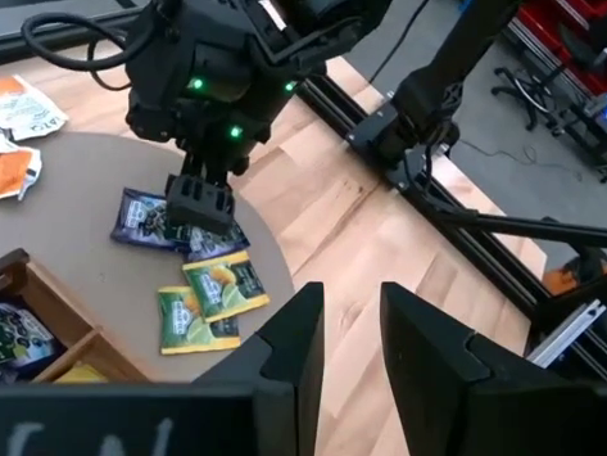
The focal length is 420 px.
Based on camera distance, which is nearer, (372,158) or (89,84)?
(89,84)

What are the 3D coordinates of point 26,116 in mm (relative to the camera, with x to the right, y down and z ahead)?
(-284, -114, 431)

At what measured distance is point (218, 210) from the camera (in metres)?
0.35

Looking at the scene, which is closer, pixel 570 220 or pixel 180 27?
pixel 180 27

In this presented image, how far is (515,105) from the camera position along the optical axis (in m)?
3.28

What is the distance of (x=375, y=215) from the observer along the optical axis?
61.3 centimetres

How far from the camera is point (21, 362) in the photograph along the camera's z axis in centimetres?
28.8

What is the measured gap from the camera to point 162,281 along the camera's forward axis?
1.363 ft

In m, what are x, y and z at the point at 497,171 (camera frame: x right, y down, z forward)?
(1.233, -0.359, 2.599)

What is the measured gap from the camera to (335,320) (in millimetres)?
487

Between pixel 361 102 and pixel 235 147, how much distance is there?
0.43 meters

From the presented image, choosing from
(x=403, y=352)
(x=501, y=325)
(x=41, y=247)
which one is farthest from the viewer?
(x=501, y=325)

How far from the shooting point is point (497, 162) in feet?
8.72

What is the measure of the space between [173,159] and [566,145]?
3731 millimetres

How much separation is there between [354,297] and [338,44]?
314 mm

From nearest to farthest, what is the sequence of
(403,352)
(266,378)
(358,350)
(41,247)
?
(266,378) → (403,352) → (41,247) → (358,350)

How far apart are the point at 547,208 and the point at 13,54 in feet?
9.52

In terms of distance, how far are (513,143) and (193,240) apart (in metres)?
3.03

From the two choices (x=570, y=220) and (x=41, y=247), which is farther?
(x=570, y=220)

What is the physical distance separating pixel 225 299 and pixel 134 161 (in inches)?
7.49

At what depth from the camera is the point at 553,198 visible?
276.9cm

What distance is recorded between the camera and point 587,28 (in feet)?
10.05

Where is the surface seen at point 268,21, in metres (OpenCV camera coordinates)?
(-0.024, -0.143, 0.289)
